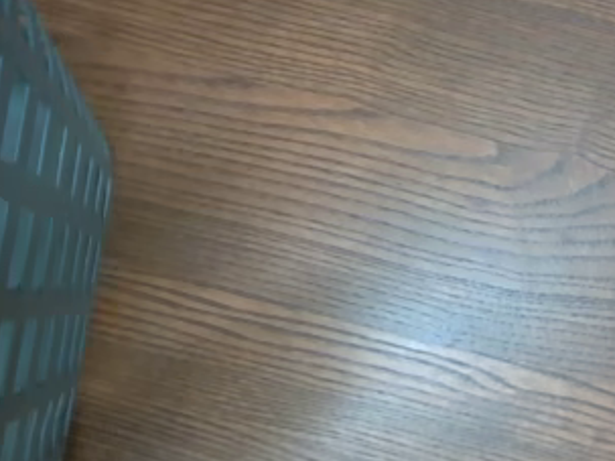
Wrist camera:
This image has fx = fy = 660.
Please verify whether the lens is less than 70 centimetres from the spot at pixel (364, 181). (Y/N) Y
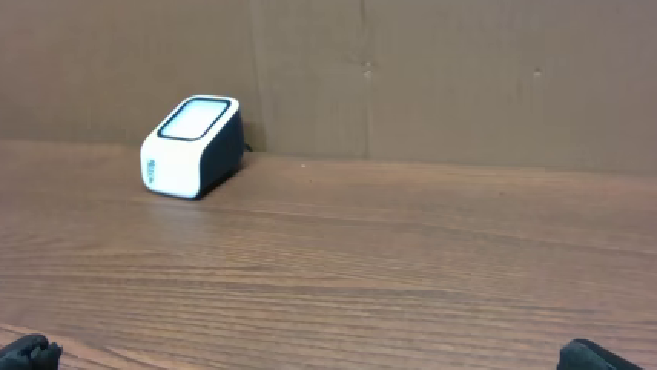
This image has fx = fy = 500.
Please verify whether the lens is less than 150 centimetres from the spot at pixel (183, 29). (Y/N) Y
